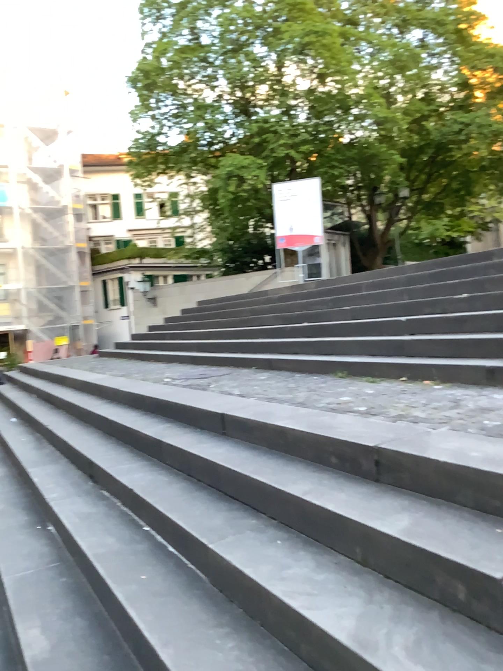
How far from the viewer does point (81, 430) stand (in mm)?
4809

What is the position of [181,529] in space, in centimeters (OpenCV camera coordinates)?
(-30, 86, 236)

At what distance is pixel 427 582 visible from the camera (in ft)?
5.11

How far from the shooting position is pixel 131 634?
200 centimetres

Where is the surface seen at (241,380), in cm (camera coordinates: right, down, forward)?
(-8, 44, 468)

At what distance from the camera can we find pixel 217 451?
3045mm

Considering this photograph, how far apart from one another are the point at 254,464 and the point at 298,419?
0.34 m

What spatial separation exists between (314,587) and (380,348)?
3252 millimetres

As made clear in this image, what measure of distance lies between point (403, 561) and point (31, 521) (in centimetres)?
262

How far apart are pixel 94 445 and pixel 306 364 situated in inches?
76.1

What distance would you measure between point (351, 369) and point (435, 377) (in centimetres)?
83

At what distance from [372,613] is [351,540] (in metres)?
0.35

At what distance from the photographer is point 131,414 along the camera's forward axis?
4.43 metres

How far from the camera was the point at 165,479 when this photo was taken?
303 centimetres

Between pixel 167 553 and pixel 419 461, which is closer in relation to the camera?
pixel 419 461

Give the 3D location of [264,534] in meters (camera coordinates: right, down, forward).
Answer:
(0.05, 0.79, 2.12)

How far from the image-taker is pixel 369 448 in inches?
85.8

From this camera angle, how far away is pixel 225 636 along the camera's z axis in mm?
1723

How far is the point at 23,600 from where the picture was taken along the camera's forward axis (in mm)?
2424
